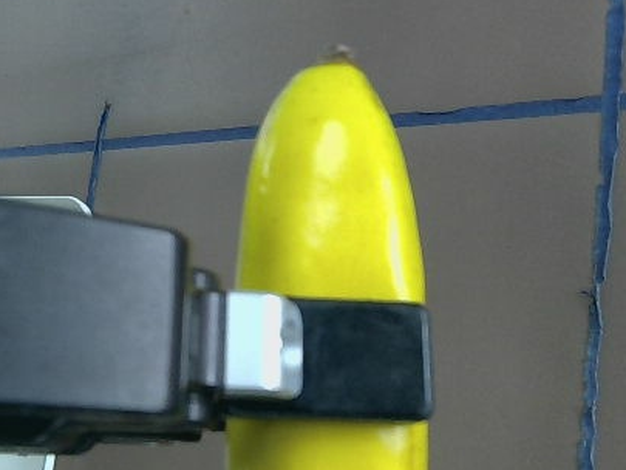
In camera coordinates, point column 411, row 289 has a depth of 14.4cm.
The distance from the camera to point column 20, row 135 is 66.5cm.
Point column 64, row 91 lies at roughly 64.9cm from the camera.
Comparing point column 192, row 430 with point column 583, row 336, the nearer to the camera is point column 192, row 430.
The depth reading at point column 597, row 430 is 39.0cm.
